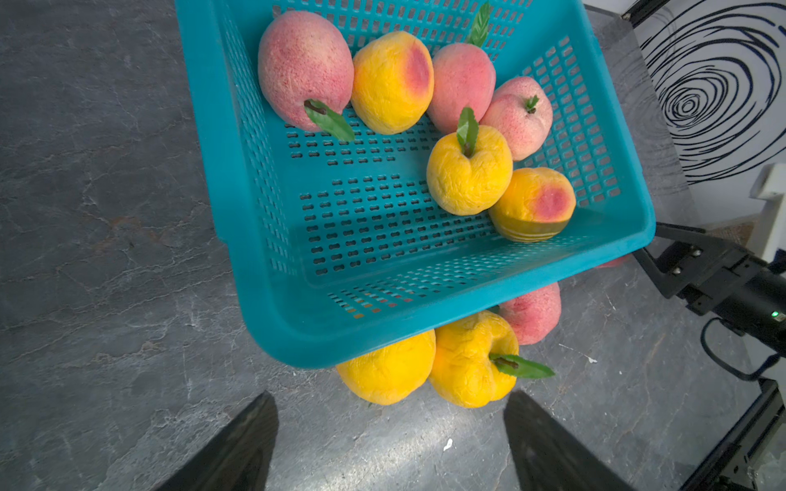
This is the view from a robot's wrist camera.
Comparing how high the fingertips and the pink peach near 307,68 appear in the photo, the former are lower.
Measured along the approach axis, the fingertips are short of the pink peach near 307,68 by 0.16 m.
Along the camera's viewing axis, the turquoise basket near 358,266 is 0.25 m out.
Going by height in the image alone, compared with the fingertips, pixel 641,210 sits higher.
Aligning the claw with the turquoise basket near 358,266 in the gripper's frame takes 0.03 m to the left and 0.04 m down.
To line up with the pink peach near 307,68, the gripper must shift left.
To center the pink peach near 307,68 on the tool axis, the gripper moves 0.06 m to the left and 0.11 m up.
